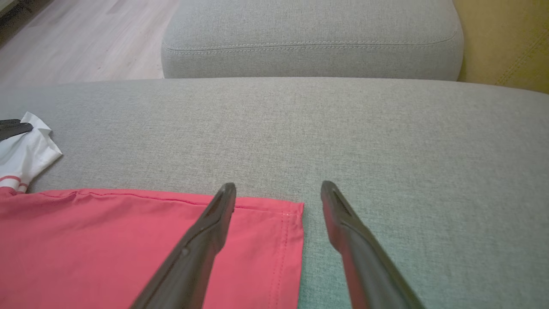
The distance from the camera to the garment located at column 128, row 244 is 16.1 centimeters.
From the lens, the grey back cushion located at column 309, row 38 is about 32.9 centimeters away.
Along the camera's viewing axis, the point at column 255, row 58 is 35.1 centimeters out.
The point at column 158, row 202 is at a depth of 17.5 centimeters.
The garment located at column 128, row 244 and the grey back cushion located at column 309, row 38 are 35.7 centimeters apart.
Of the point at column 354, row 172 and the point at column 444, row 54, the one nearer the lens is the point at column 354, row 172.
The depth of the point at column 115, row 265 is 15.5 centimeters.
